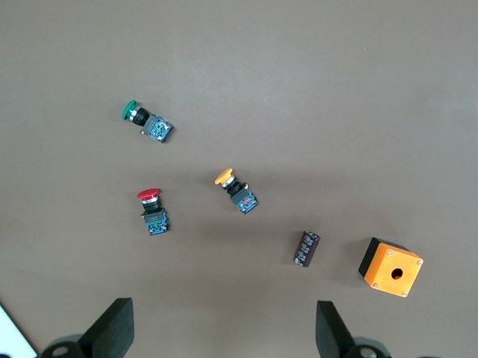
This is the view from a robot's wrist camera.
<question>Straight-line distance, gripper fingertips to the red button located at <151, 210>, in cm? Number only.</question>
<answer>42.1</answer>
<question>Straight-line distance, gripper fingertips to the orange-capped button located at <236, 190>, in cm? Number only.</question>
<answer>38.8</answer>
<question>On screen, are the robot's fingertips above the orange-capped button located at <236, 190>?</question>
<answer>no</answer>
